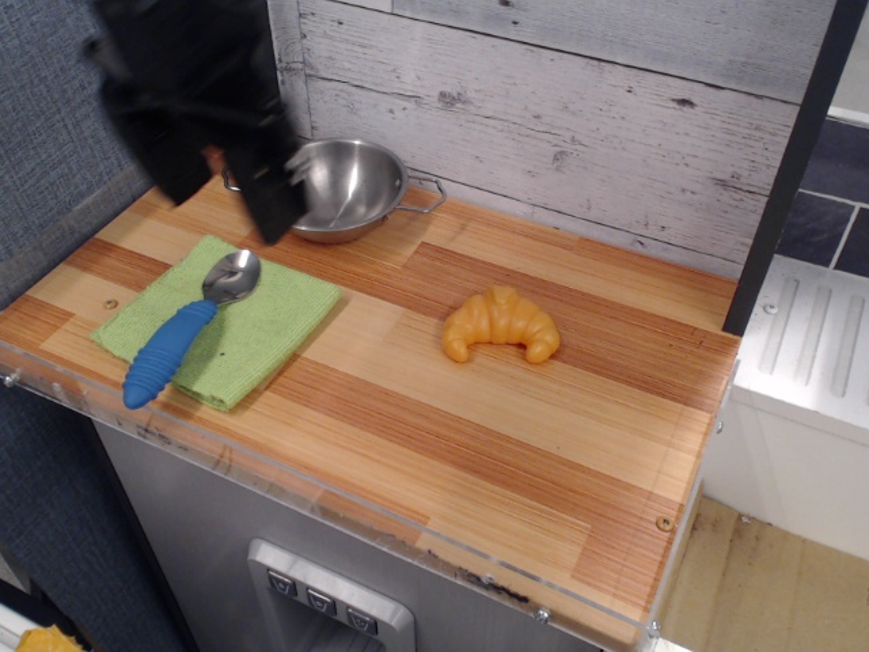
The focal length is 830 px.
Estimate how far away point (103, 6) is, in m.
0.266
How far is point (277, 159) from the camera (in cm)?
28.7
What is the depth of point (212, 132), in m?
0.300
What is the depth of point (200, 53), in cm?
28.1
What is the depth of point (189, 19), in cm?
27.2
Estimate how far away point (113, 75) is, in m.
0.305
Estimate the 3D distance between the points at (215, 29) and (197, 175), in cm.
8.6
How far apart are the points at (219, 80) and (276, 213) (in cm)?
5.1
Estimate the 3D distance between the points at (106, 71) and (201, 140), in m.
0.043
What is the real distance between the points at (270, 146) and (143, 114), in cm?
6.7
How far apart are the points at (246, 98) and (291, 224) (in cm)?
6.2
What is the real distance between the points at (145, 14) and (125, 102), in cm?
6.5
